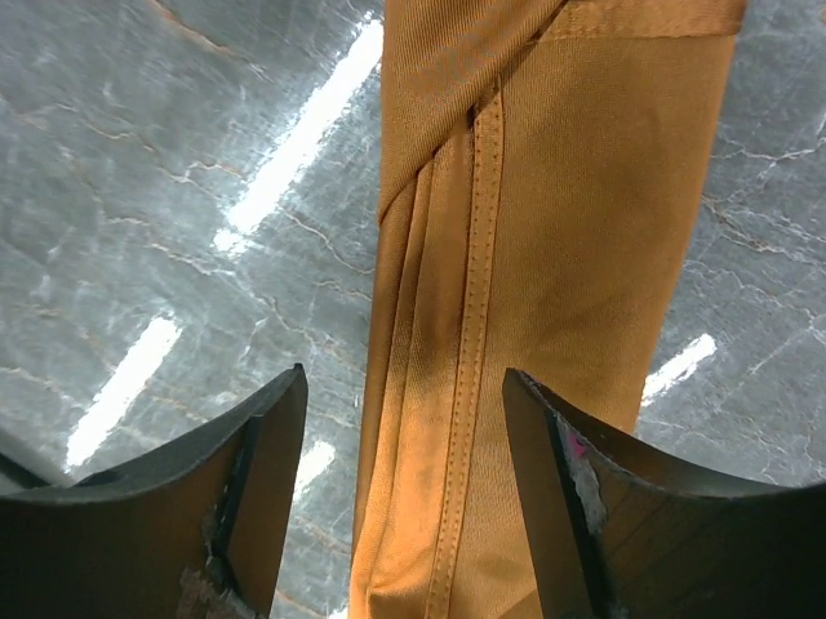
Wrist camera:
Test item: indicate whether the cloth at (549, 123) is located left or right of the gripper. Right
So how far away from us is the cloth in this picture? 137 mm
